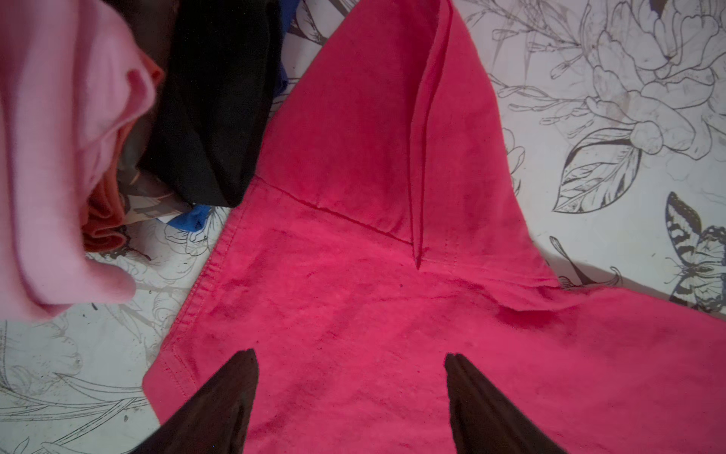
Along the viewing direction, how far away is pixel 523,87?
1: 160 millimeters
2: 257 millimeters
1
Find the depth of pixel 362,36.
1: 155 millimeters
2: 323 millimeters
1
does pixel 495,211 sit further than 210 millimeters away from the lens
1: No
2: Yes
1
distance pixel 495,211 and pixel 249,389
1: 148 millimeters
2: 267 millimeters
1
